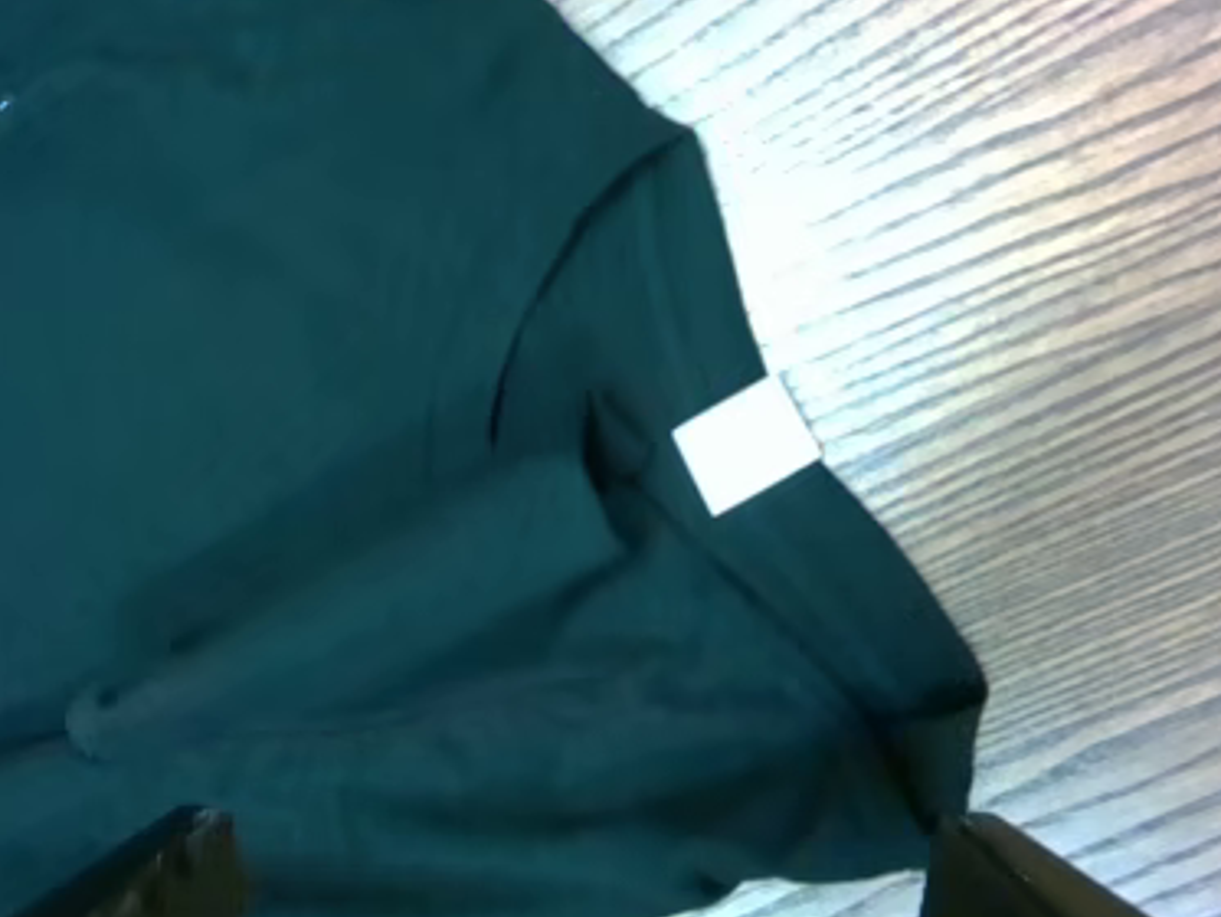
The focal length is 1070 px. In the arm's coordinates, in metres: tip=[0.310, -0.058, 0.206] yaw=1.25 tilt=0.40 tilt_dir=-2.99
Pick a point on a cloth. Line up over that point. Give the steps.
Cloth: pixel (119, 492)
Where the gripper would land: (727, 547)
Offset right in the image: about -0.197 m
Offset up in the image: about 0.010 m
Image right, in the arm's axes = (cos(yaw), sin(yaw)) = (cos(1.25), sin(1.25)) = (0.315, 0.949)
Image up, in the arm's axes = (-sin(yaw), cos(yaw)) = (-0.949, 0.315)
Move = offset right * image right + offset up * image up = -0.197 * (0.315, 0.949) + 0.010 * (-0.949, 0.315) = (-0.072, -0.184) m
Goal = tip + move = (0.310, -0.058) + (-0.072, -0.184) = (0.238, -0.242) m
Length of the move = sqrt((-0.072)^2 + (-0.184)^2) = 0.198 m
Lined up already (within 0.02 m)? 0.198 >= 0.02, so no
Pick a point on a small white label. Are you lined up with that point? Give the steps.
Small white label: pixel (744, 443)
Where the gripper would land: (727, 547)
Offset right in the image: about 0.004 m
Offset up in the image: about 0.030 m
Image right, in the arm's axes = (cos(yaw), sin(yaw)) = (cos(1.25), sin(1.25)) = (0.315, 0.949)
Image up, in the arm's axes = (-sin(yaw), cos(yaw)) = (-0.949, 0.315)
Move = offset right * image right + offset up * image up = 0.004 * (0.315, 0.949) + 0.030 * (-0.949, 0.315) = (-0.027, 0.013) m
Goal = tip + move = (0.310, -0.058) + (-0.027, 0.013) = (0.283, -0.045) m
Length of the move = sqrt((-0.027)^2 + 0.013^2) = 0.030 m
Lined up (within 0.02 m)? 0.030 >= 0.02, so no
